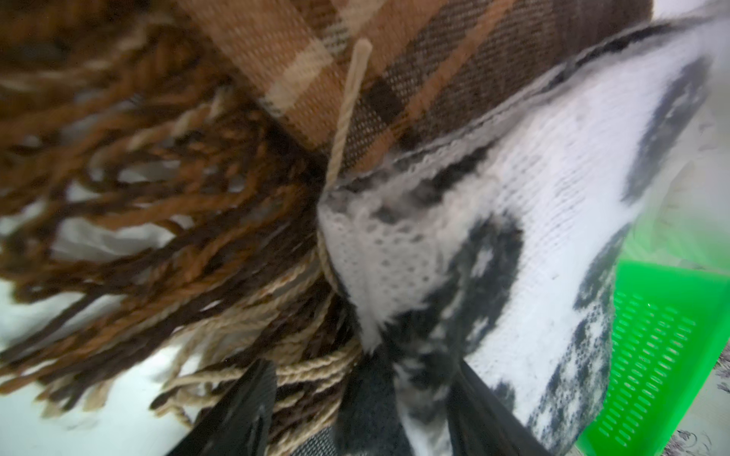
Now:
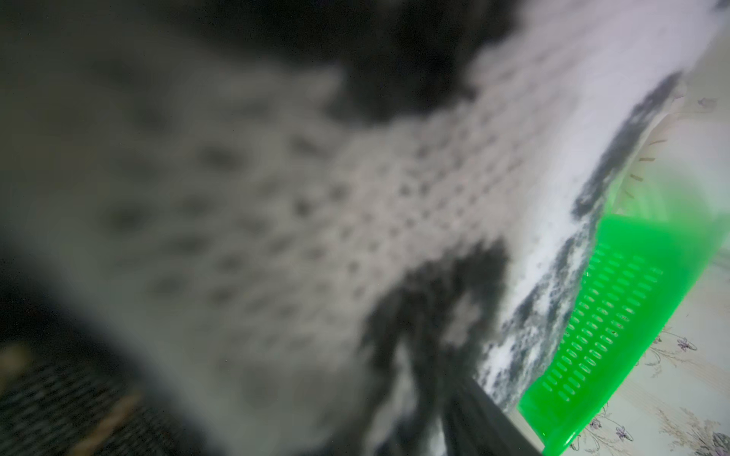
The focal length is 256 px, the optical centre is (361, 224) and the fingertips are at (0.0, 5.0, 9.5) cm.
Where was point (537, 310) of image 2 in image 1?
[565, 378]
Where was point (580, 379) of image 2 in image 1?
[634, 425]
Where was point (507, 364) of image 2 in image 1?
[548, 421]
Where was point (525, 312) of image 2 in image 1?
[554, 385]
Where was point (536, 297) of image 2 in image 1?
[561, 371]
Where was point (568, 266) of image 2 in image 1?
[588, 338]
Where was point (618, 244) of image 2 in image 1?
[650, 295]
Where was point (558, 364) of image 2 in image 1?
[611, 411]
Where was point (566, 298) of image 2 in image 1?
[596, 358]
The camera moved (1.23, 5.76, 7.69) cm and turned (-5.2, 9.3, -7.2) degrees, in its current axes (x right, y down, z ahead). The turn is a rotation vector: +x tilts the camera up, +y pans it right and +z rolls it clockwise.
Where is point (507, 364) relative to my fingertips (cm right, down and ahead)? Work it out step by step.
Same point in image 1: (548, 421)
Lens distortion: small, but non-square pixels can throw off triangulation
Estimated depth ~ 12.2 cm
Right of the camera ~ 7.0 cm
Down from the camera ~ 6.2 cm
From the fingertips = (right, down, depth) - fingertips = (7.0, 6.2, 12.2) - (0.0, 5.0, 9.5) = (7.0, 1.2, 2.7) cm
Between the fingers? no
